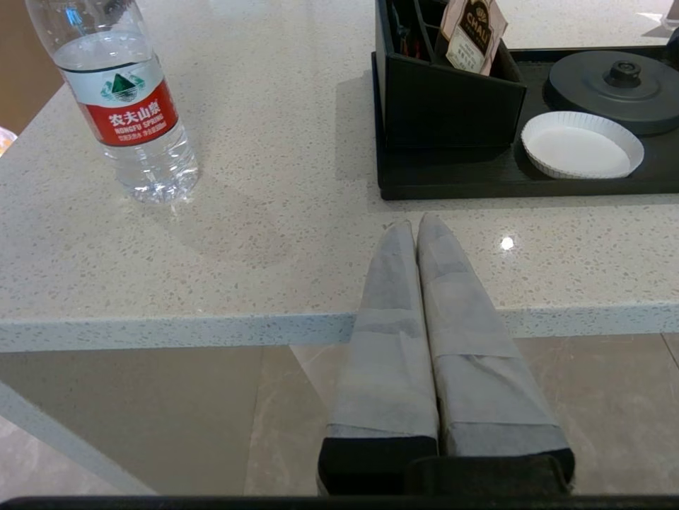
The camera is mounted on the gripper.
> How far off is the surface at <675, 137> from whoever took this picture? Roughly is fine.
41 centimeters.
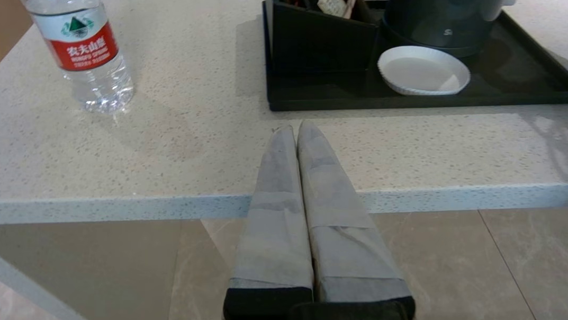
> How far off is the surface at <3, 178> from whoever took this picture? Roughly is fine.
31 centimeters.
